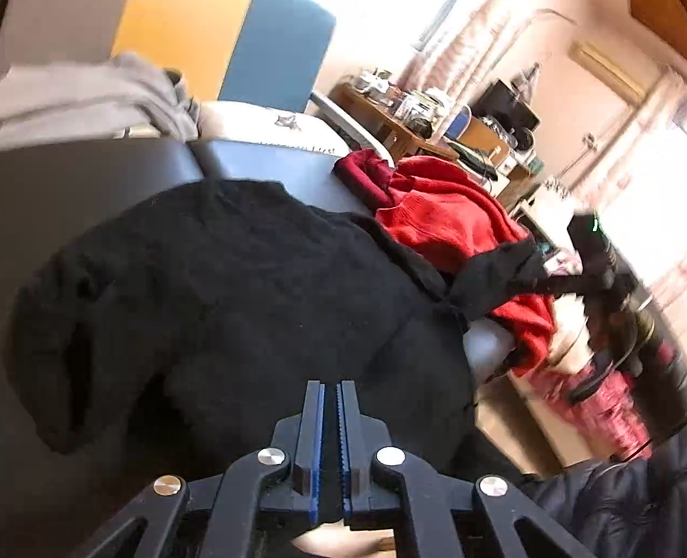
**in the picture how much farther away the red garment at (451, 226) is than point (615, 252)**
About 259 mm

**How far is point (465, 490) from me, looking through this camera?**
About 67 mm

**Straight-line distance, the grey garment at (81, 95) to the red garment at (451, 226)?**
About 826 mm

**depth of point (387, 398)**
About 336 mm

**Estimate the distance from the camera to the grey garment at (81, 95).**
About 471 mm

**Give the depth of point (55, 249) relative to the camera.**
About 252 mm

